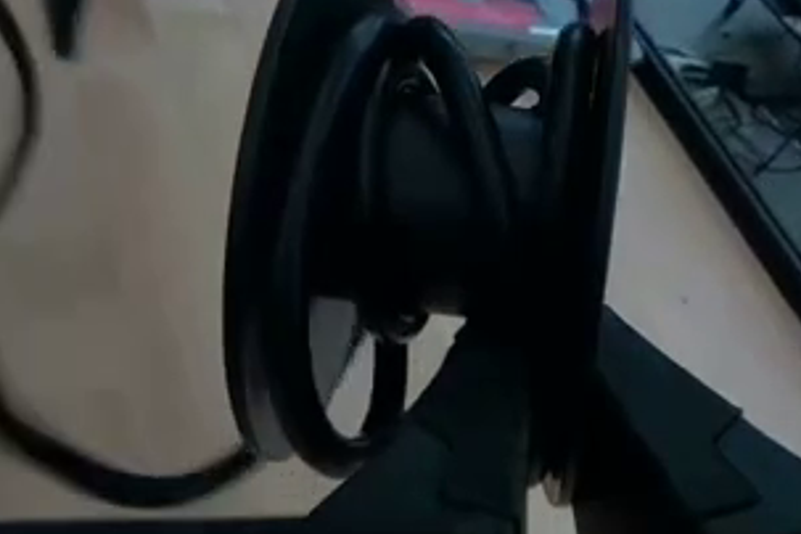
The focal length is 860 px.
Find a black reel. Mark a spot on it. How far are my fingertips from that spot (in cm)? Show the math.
Where the fingertips would meet: at (548, 339), depth ≈ 10.9 cm
Black reel: at (424, 178), depth ≈ 10.9 cm
Forward = object depth - fingertip depth = 10.9 - 10.9 = 0.0 cm
Right of the fingertips ≈ -1.6 cm
Down from the fingertips ≈ -2.0 cm
Total distance = √(forward² + right² + down²) = √(0.0² + (-1.6)² + (-2.0)²) = 2.6 cm
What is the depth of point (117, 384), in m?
0.291
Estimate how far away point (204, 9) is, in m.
0.439
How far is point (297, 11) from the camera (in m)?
0.109
